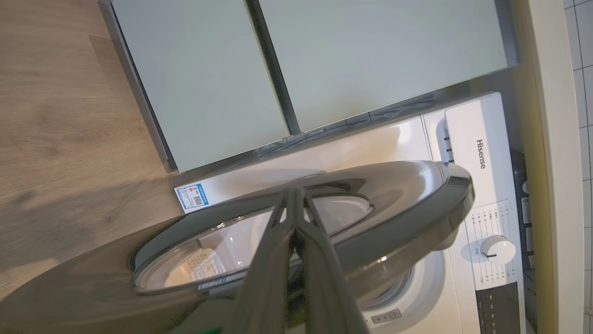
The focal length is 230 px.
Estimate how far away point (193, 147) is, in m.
0.59
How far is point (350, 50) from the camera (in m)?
0.39
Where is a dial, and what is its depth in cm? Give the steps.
Position in the image: (498, 248)
Endpoints: (488, 259), (508, 239)
Span in pixels = √((508 − 488)² + (259 − 239)²) = 28 px
Physical span ≈ 5.2 cm
Distance = focal length × physical span / span in pixels = 230 × 5.2 / 28 = 42.7 cm
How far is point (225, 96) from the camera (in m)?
0.51
